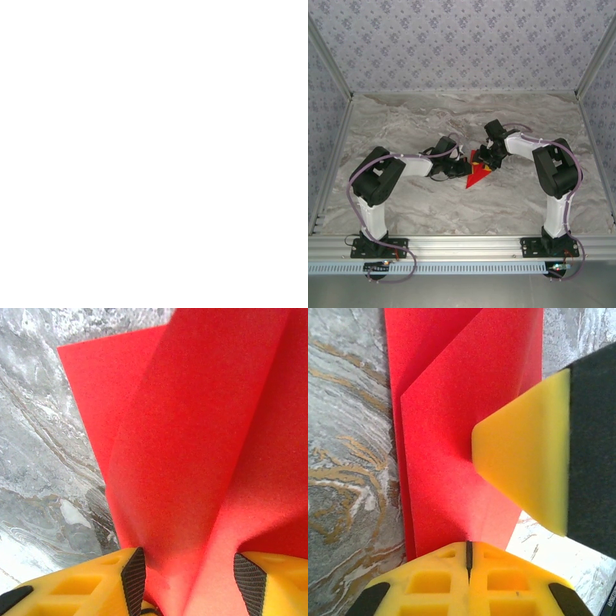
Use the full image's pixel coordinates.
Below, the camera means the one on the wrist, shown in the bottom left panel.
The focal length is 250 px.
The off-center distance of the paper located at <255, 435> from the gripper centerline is 15 millimetres to the right.
